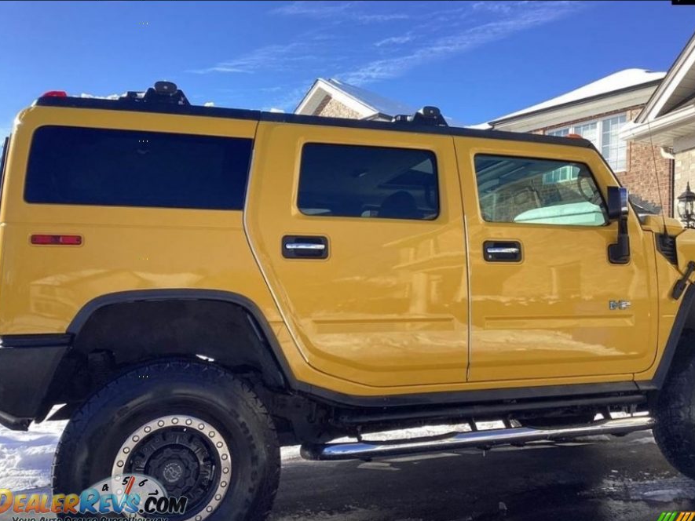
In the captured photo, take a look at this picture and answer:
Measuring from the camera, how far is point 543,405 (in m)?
3.62

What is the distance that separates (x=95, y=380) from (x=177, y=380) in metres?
0.61

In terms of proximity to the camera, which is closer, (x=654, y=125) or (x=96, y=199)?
(x=96, y=199)

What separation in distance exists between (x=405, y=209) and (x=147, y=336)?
1.58 meters

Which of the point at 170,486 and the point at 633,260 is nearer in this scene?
the point at 170,486

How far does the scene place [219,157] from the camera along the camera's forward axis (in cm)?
328

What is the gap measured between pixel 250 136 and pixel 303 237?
635mm

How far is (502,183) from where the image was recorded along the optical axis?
148 inches

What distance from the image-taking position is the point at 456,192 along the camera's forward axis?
3541 mm

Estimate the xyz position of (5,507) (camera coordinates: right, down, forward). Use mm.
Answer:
(-2152, 1556, 3848)

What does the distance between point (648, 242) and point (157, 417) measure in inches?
122

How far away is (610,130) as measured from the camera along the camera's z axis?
14746mm

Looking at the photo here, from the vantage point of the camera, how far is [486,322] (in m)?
3.46

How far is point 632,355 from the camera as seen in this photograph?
3.75 meters

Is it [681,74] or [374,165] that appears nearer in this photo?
[374,165]

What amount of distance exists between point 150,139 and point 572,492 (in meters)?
3.47

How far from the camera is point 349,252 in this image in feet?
10.7

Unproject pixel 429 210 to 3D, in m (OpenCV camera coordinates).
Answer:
(0.48, -0.29, 3.51)

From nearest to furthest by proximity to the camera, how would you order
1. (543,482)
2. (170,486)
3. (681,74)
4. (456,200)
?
(170,486) < (456,200) < (543,482) < (681,74)

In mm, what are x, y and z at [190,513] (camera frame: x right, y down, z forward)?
(-765, 1234, 2959)

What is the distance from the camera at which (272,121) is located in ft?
11.1

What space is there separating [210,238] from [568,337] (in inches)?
85.3

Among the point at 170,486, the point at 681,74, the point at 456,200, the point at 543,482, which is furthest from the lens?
the point at 681,74
